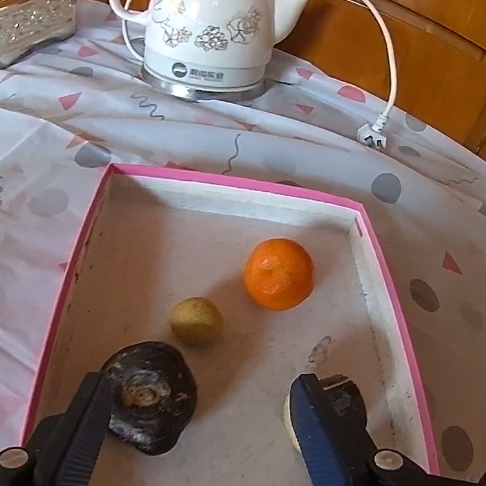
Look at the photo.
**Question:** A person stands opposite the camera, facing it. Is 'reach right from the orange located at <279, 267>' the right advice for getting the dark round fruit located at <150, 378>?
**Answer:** yes

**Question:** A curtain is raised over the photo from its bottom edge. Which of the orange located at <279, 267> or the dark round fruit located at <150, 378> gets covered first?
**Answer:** the dark round fruit

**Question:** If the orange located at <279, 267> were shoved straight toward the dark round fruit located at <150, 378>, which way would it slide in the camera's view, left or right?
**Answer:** left

